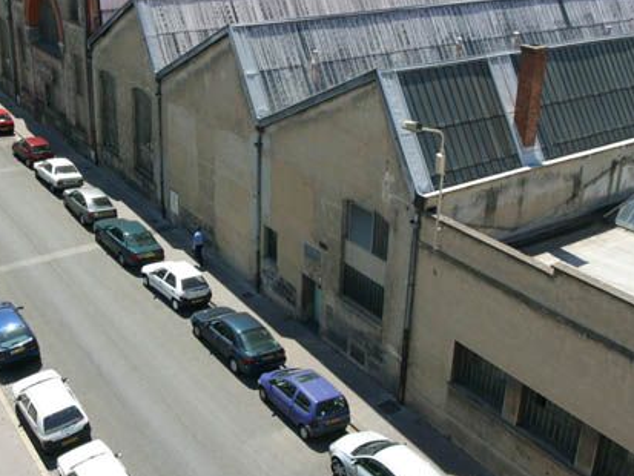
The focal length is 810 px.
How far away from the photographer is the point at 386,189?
24.7m

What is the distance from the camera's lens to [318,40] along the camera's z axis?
106ft

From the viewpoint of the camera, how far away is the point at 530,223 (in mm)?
25936

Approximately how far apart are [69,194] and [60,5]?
40.9 ft

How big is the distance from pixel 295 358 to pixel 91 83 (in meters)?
22.0

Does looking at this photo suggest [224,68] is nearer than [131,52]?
Yes

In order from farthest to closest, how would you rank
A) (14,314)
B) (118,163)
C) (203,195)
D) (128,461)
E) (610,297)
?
(118,163)
(203,195)
(14,314)
(128,461)
(610,297)

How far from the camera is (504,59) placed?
26.6m

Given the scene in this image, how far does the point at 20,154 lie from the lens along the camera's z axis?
44.9 meters

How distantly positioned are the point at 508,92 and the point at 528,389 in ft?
31.4

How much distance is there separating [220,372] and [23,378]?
6559 millimetres

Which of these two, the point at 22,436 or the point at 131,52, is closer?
the point at 22,436

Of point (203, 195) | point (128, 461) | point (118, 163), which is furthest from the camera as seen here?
point (118, 163)

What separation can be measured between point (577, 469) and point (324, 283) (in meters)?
10.7

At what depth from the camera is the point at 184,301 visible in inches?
1200

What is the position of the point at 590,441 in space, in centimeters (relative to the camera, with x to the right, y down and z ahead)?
(669, 498, 2076)

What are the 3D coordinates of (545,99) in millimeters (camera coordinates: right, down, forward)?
(7435, -4558, 26745)

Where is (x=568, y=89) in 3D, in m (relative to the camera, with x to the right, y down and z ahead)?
(8.41, -5.00, 27.53)

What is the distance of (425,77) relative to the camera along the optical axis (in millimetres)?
24670

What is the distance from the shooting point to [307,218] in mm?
28760

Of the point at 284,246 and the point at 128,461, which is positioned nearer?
the point at 128,461

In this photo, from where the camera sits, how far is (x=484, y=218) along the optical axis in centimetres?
2461

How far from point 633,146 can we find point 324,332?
12.2 m
